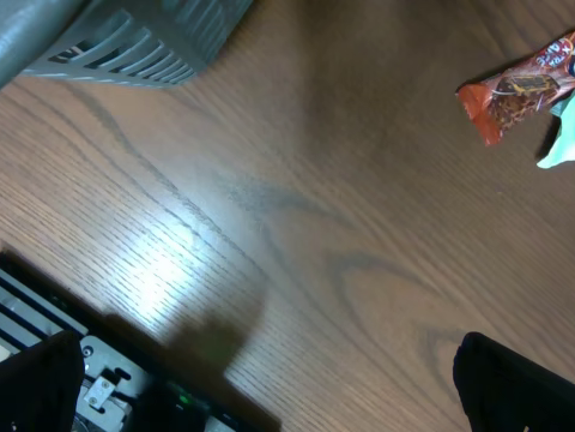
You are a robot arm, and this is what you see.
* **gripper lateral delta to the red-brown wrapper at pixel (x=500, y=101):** 18.4 cm right.
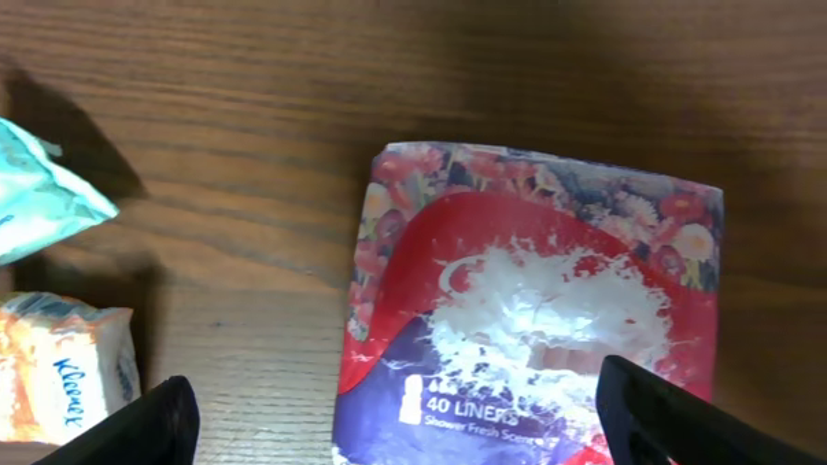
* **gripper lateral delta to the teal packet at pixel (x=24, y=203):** 13.9 cm left.
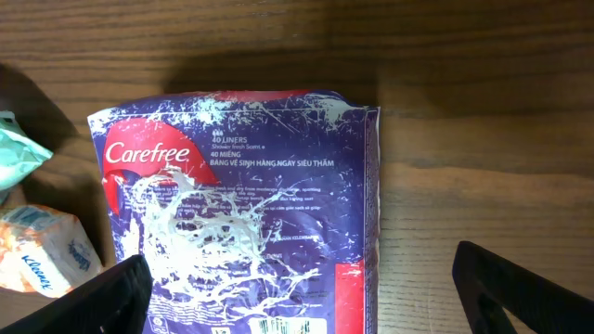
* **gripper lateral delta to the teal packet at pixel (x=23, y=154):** 16.6 cm left.
